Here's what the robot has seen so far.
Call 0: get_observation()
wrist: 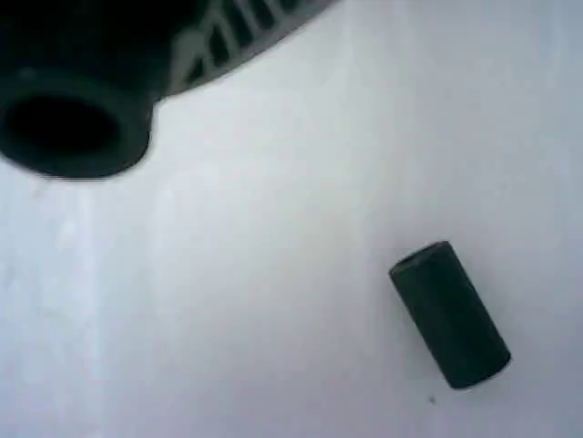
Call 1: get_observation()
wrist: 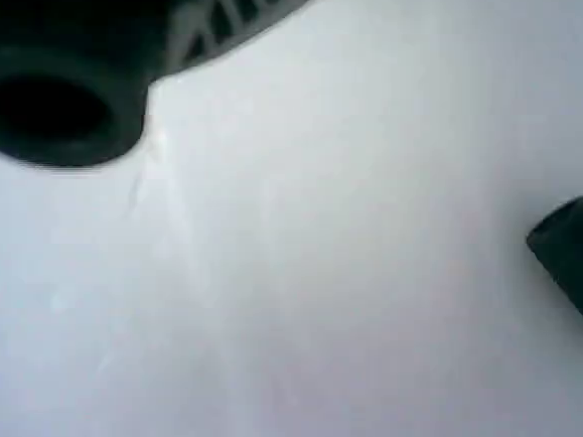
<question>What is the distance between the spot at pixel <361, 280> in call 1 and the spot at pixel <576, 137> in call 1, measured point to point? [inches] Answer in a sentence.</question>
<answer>It's about 4.8 in.</answer>
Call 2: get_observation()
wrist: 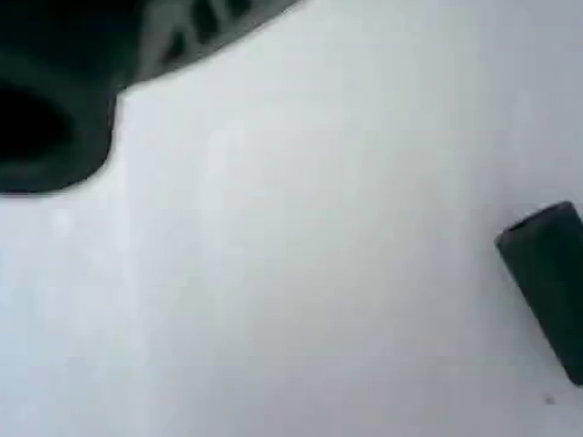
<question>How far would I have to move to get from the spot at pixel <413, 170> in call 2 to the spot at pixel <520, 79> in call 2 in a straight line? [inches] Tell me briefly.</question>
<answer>approx 2.3 in</answer>
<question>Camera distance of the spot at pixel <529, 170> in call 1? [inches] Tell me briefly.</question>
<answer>Depth: 8.4 in.</answer>
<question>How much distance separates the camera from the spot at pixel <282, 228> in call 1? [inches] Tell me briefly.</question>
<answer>Approximately 8.9 in.</answer>
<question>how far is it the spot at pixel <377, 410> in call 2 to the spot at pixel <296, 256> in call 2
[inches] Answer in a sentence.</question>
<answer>That's roughly 3.1 in.</answer>
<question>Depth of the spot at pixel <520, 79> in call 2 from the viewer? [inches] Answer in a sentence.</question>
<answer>It's about 9.4 in away.</answer>
